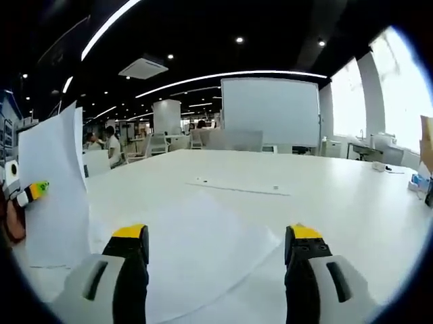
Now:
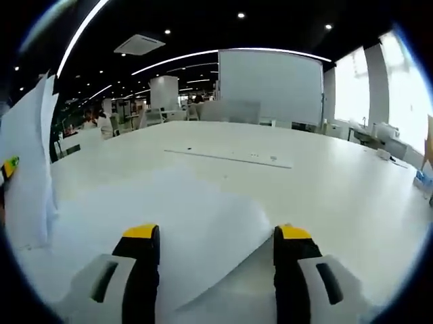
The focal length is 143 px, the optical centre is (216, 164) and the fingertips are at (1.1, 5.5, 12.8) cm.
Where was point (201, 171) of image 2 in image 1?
[220, 202]
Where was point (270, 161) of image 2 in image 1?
[274, 190]
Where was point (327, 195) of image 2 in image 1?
[331, 214]
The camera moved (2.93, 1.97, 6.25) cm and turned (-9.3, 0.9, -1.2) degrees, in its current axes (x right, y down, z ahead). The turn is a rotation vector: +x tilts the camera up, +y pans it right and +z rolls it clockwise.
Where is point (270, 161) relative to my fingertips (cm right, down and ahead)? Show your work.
In image 1: (274, 190)
Lens distortion: small
Corrected for the turn = (274, 190) rotated by (9.3, -0.9, 1.2) degrees = (270, 168)
Disparity in y = 168 - 161 = 7 px, too small to triangulate
Depth: about 28.4 cm
Right of the camera: about 11.2 cm
Down from the camera: about -0.6 cm
From the fingertips = (right, down, depth) - fingertips = (11.2, -0.6, 28.4) - (1.1, 5.5, 12.8) = (10.1, -6.1, 15.6) cm
Would closing now pinch that exact spot? no
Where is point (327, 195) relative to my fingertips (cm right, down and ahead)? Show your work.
In image 1: (331, 214)
Lens distortion: too large to triangulate
Depth: about 16.4 cm
Right of the camera: about 16.6 cm
Down from the camera: about 4.7 cm
From the fingertips = (right, down, depth) - fingertips = (16.6, 4.7, 16.4) - (1.1, 5.5, 12.8) = (15.5, -0.8, 3.6) cm
Would closing now pinch that exact spot? no
